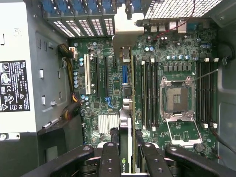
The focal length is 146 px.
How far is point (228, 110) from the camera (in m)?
0.297
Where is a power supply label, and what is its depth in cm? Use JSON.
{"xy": [13, 86], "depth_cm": 18.1}
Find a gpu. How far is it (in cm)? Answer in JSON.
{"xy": [125, 124], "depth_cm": 13.5}
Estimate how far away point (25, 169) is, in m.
0.189
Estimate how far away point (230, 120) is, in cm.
28.9
